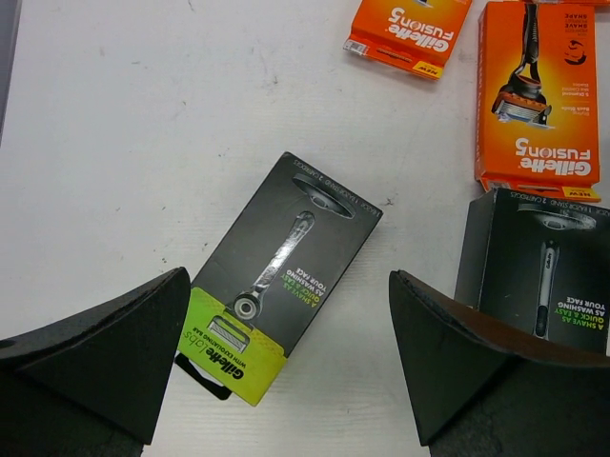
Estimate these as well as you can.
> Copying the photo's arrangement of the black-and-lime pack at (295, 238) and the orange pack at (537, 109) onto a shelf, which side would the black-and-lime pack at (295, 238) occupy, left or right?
Left
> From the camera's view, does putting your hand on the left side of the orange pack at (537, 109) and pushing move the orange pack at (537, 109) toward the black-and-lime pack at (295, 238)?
No
